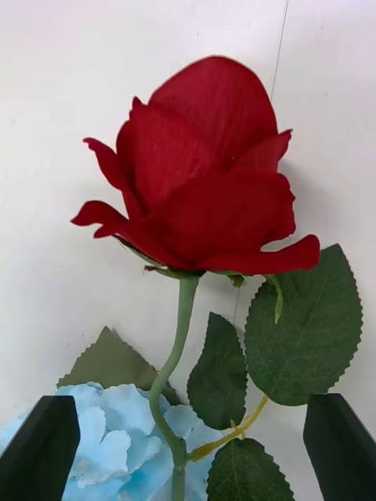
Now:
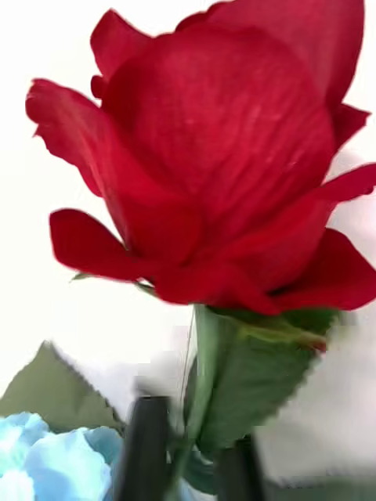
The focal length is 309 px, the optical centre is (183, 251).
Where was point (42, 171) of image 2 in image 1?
[107, 187]
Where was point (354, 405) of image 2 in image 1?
[359, 371]
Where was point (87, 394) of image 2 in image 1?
[144, 368]
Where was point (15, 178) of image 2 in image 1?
[82, 193]
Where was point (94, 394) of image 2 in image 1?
[149, 368]
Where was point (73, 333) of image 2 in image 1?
[131, 320]
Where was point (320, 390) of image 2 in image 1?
hidden
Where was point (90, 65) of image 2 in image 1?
hidden
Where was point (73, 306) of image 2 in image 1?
[132, 298]
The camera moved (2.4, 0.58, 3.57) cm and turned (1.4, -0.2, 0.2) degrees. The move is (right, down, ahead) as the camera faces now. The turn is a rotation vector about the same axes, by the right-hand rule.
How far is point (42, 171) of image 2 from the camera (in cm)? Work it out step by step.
In image 1: (107, 187)
Lens distortion: small
With the camera's turn undone = (107, 187) rotated by (-1.4, 0.2, -0.2) degrees = (108, 195)
Shift in x = 108 − 42 = 66 px
Pixels from centre = 108 − 183 = -75 px
Depth = (focal length × move right − pixels from centre × move ahead) / shift = (309 × 2.4 − (-75) × 3.57) / 66 = (741.6 − (-267.75)) / 66 = 1009.35 / 66 = 15.3 cm
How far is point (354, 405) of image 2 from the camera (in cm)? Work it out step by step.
In image 1: (359, 371)
Lens distortion: small
With the camera's turn undone = (359, 371) rotated by (-1.4, 0.2, -0.2) degrees = (363, 379)
Shift in y = 379 − 405 = -26 px
Pixels from centre = 379 − 251 = 128 px
Depth = (focal length × move down − pixels from centre × move ahead) / shift = (309 × 0.58 − 128 × 3.57) / (-26) = (179.22 − 456.96) / (-26) = -277.74 / (-26) = 10.7 cm
